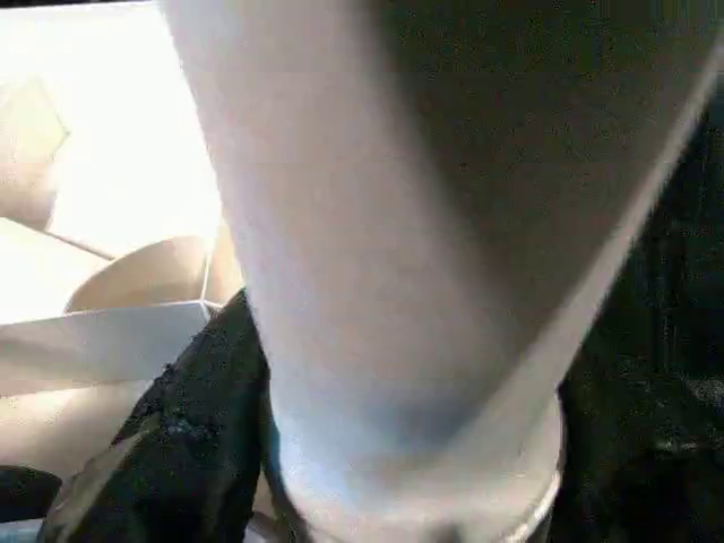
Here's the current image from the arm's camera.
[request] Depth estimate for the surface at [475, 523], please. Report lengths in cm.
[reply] 7.9 cm
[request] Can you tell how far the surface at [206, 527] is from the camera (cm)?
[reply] 6.8 cm
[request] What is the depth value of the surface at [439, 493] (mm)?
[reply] 78 mm
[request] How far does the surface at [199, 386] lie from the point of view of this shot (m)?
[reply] 0.079 m
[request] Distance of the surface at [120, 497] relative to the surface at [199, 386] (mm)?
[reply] 21 mm
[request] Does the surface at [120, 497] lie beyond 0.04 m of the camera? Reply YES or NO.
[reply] YES
